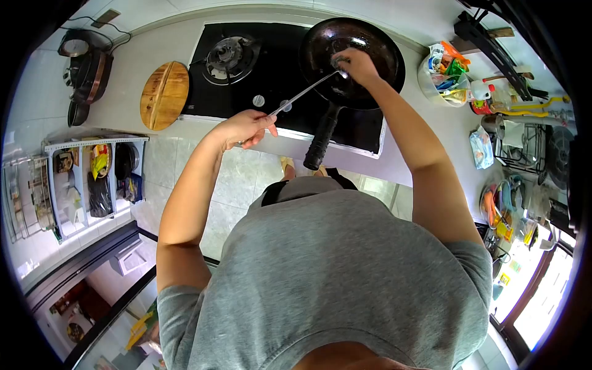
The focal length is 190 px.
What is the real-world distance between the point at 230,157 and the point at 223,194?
0.309 meters

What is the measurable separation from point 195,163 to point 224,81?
43.8cm

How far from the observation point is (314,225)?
225 mm

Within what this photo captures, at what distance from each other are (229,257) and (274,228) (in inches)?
2.64

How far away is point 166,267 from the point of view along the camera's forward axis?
23.0 centimetres

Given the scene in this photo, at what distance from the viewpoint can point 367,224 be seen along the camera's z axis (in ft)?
0.676

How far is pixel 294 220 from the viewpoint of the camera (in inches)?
9.19

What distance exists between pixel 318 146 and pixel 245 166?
43.69 inches

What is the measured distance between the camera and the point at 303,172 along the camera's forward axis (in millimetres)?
1467

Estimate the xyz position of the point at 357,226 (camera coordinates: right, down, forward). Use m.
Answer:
(0.075, 0.050, 0.207)

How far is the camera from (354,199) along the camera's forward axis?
0.245 metres

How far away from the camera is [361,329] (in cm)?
12.2

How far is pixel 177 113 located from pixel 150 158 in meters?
1.265

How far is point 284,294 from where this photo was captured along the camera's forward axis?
16.5 centimetres

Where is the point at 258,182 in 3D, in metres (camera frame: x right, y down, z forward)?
(-0.268, -0.009, 1.461)

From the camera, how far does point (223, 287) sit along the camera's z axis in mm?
174

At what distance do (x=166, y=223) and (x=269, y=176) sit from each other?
3.893 ft

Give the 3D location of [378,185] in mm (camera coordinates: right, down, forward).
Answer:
(675, 15, 1377)
